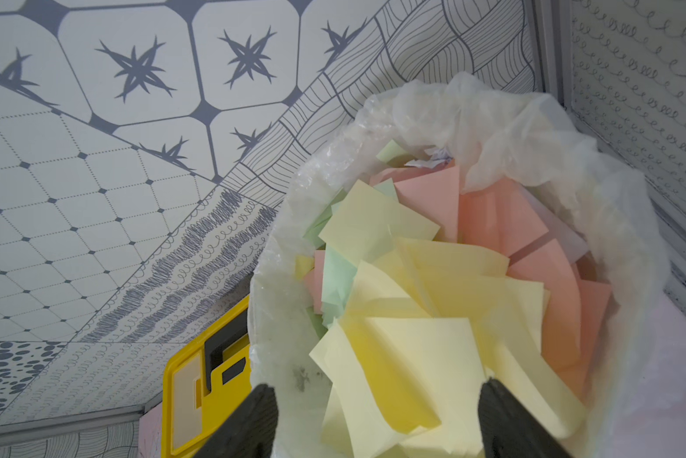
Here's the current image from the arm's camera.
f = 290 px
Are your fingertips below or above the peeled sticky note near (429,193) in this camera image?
The fingertips appear below the peeled sticky note near (429,193) in the camera image.
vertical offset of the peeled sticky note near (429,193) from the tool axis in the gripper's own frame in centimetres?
According to the wrist camera, the peeled sticky note near (429,193) sits relative to the claw's center line at 2.2 cm up.
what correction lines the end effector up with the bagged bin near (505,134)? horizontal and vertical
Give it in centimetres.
The planar move that aligns the end effector with the bagged bin is 6.1 cm right and 6.3 cm up.
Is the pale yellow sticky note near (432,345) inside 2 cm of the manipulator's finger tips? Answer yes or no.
no
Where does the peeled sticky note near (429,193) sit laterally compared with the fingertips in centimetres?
The arm's lateral step to align the jaws with the peeled sticky note near (429,193) is 3.4 cm right.
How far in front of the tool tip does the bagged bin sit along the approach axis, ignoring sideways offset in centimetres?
To be level with the bagged bin, the gripper must still advance 8.1 cm.
